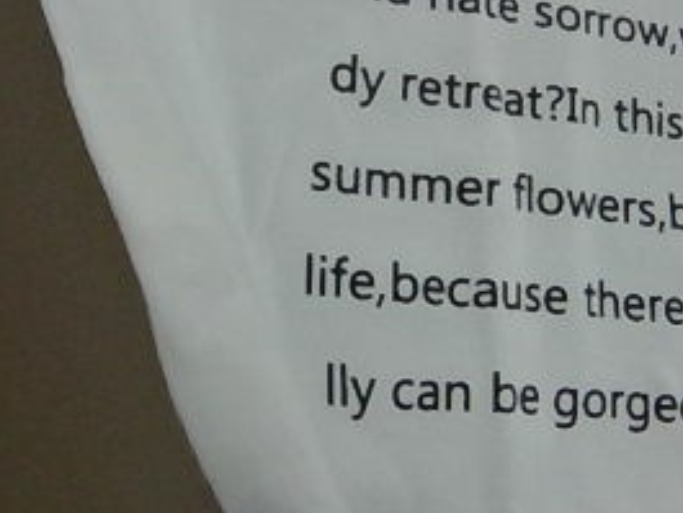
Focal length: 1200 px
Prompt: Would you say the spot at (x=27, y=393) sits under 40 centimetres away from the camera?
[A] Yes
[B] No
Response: A

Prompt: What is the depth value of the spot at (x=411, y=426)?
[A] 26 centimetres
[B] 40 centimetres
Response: A

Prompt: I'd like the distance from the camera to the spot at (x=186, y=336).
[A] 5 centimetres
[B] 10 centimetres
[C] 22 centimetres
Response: C

